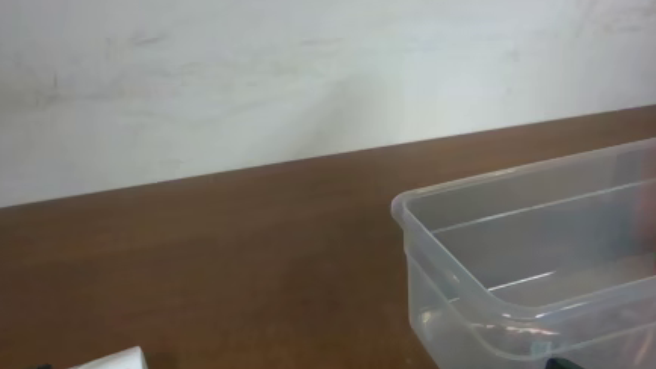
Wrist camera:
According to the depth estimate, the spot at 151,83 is 559 mm from the camera.
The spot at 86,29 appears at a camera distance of 520 mm.
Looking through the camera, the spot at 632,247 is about 407 mm away.
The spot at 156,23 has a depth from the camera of 536 mm.
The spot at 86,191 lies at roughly 589 mm from the camera.
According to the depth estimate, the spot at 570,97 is 705 mm from the camera.
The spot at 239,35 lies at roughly 563 mm from the camera.
